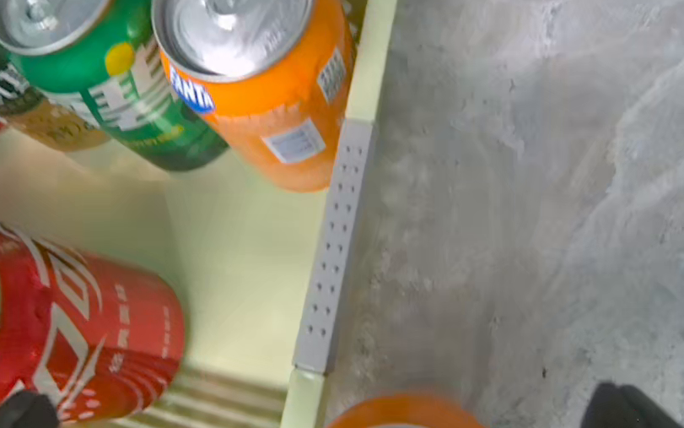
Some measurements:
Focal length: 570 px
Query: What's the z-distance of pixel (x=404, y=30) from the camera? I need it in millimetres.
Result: 304 mm
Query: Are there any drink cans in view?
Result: Yes, there are.
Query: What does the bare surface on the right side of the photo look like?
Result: Grey, mottled, concrete-like surface
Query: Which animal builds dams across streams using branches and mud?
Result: Beavers build dams from branches and mud.
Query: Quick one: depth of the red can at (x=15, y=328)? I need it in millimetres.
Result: 179 mm
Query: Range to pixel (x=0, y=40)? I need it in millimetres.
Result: 200 mm
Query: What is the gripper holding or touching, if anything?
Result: A blurry orange object is between the dark fingertips, but it isn't clear whether they are touching it.
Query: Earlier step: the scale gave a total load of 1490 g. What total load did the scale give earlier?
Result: 1490 g
